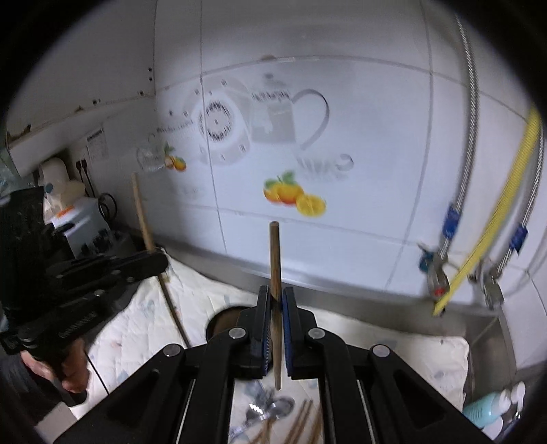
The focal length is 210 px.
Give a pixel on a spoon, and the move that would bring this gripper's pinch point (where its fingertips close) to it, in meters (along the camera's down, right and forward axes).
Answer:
[280,408], offset (0.258, 0.008, 0.134)

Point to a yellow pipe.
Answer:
[492, 219]

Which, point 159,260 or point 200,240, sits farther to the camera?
point 200,240

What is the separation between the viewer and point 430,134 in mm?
185

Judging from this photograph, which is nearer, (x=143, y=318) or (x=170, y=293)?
(x=143, y=318)

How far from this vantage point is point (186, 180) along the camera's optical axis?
0.375 metres

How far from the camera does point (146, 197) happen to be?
1.497 ft

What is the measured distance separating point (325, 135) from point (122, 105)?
1.529 feet

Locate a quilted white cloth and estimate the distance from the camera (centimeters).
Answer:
(144, 328), 38.7 centimeters

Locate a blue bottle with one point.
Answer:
(485, 413)

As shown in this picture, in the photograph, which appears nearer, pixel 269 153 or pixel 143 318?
pixel 269 153

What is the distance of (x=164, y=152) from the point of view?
0.355m

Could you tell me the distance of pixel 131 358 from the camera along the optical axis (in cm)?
31.6

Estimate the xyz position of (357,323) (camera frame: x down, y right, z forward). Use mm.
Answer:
(172, 159, 357)

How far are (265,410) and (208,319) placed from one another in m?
0.237

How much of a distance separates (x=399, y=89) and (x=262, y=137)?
202 mm

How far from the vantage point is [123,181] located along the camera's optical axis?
462 mm

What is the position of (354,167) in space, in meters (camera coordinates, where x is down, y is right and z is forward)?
(-0.089, 0.105, 0.254)

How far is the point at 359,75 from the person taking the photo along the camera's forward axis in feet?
0.604

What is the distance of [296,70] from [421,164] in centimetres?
20.1

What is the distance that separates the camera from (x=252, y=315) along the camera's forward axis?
9.4 centimetres
